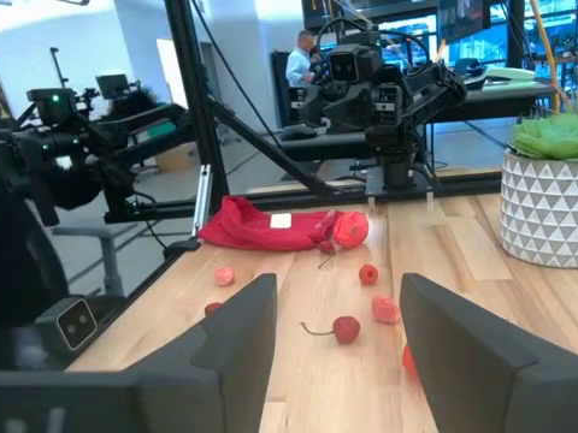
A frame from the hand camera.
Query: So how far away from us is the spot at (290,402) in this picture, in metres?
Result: roughly 0.317 metres
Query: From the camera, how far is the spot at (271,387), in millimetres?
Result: roughly 335 millimetres
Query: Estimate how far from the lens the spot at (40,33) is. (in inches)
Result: roughly 125.9 inches
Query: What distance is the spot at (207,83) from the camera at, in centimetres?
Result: roughly 75.1 centimetres
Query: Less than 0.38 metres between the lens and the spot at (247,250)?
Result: no
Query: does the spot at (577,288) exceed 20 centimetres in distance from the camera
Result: yes
